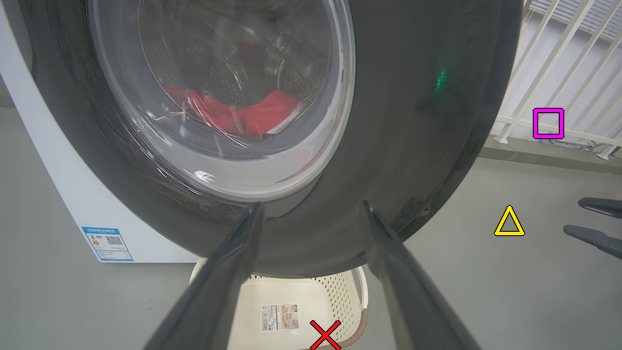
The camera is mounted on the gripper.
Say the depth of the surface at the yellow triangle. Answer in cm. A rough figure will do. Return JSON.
{"answer_cm": 106}
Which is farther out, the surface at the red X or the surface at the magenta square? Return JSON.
{"answer": "surface at the magenta square"}
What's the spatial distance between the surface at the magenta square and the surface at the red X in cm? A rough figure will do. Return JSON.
{"answer_cm": 190}
